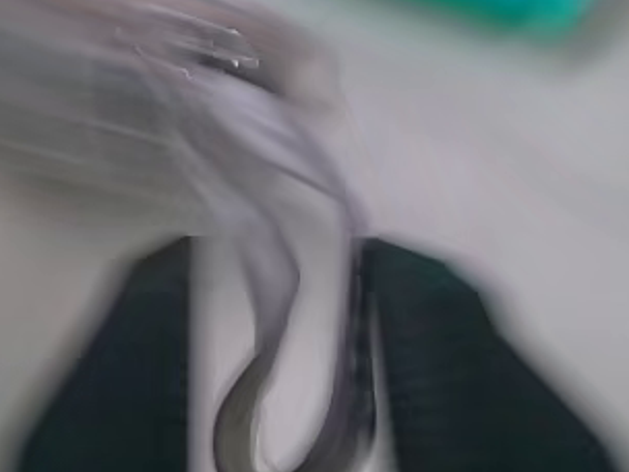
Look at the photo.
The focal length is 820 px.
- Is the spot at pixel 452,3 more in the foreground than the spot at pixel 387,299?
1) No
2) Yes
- 1
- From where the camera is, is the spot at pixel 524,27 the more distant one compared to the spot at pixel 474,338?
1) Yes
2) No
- 1
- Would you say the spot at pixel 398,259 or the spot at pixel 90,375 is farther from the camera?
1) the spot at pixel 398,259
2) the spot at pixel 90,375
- 1
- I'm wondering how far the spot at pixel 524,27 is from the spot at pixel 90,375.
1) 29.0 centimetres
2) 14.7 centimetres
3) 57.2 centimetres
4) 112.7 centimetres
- 1
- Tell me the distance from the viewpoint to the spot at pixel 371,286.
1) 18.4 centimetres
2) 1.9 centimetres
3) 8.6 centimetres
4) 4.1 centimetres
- 3
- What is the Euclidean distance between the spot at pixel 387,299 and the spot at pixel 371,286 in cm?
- 0.3 centimetres
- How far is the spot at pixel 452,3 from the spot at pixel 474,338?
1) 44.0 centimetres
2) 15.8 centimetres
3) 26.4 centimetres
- 3
